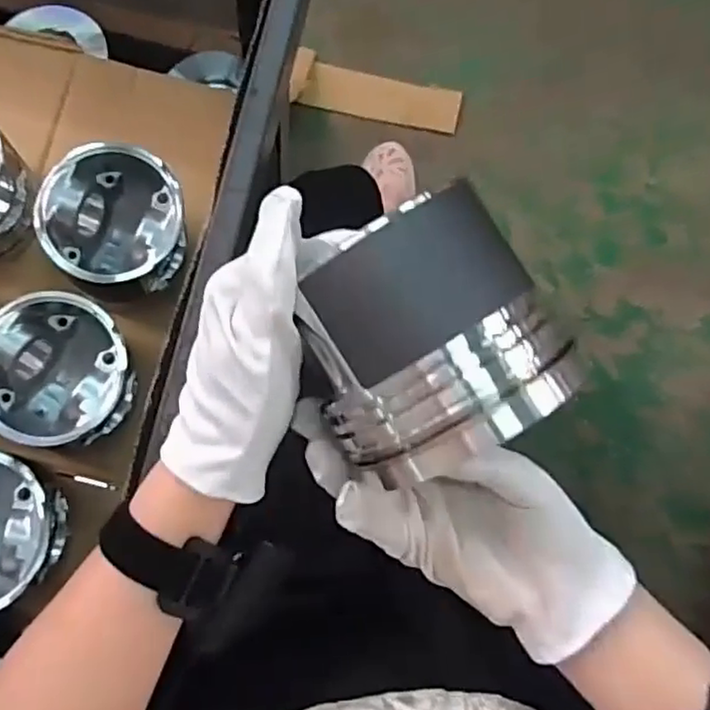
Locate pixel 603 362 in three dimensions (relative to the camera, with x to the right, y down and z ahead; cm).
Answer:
(41.8, 1.2, 122.3)

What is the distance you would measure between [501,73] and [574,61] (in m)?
0.144

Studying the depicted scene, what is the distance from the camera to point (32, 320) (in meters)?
0.474

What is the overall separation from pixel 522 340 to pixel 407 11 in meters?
1.434

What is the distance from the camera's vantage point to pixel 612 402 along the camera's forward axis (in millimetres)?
1246

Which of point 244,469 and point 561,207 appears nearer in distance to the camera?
point 244,469

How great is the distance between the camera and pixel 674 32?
4.400ft

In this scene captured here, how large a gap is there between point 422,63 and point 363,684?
1422mm

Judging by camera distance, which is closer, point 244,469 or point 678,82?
point 244,469

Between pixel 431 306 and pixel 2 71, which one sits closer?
pixel 431 306

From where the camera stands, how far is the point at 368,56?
152.1 centimetres

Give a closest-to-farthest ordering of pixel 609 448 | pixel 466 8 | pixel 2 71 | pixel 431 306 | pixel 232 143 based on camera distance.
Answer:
pixel 431 306
pixel 232 143
pixel 2 71
pixel 609 448
pixel 466 8

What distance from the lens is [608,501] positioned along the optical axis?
1.293 meters

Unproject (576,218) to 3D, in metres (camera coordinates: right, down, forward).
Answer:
(0.392, -0.252, 1.279)

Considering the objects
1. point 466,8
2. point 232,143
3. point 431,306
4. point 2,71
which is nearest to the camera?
point 431,306

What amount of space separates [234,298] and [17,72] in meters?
0.469

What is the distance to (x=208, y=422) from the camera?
0.286m

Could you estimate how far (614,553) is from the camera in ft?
1.106

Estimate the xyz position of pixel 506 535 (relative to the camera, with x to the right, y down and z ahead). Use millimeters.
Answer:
(71, 88, 340)

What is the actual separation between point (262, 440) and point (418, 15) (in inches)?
57.42

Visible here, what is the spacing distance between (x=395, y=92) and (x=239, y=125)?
82.7 centimetres

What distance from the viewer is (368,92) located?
46.64 inches

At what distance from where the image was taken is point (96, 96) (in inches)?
23.43
